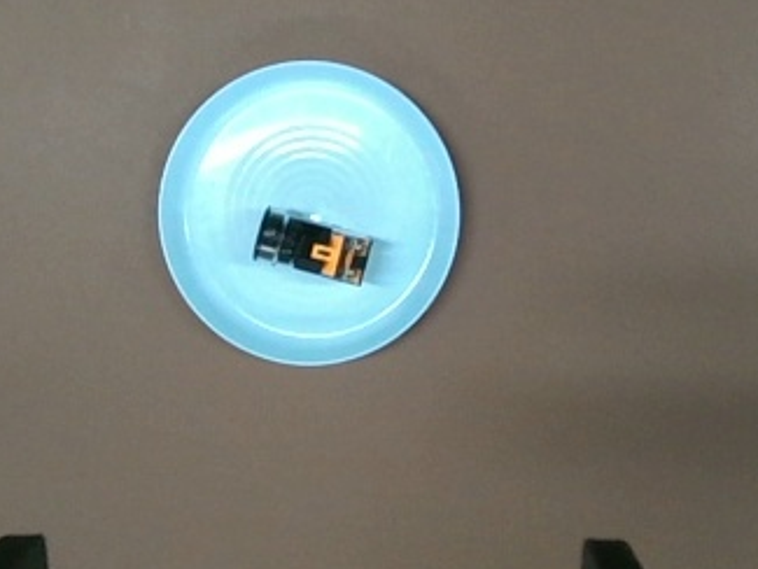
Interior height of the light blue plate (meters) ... 0.012 m
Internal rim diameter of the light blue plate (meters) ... 0.172 m
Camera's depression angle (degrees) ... 83°
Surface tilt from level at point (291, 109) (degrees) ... 7°
